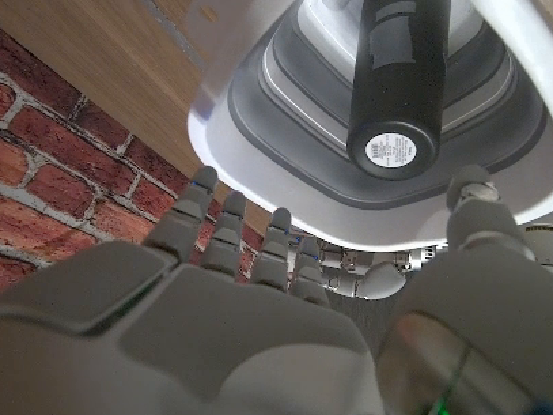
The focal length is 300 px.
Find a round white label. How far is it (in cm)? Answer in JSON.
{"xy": [390, 148], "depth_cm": 23.1}
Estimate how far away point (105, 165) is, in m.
0.557
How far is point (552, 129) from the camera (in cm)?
19.0
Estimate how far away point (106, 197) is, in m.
0.551
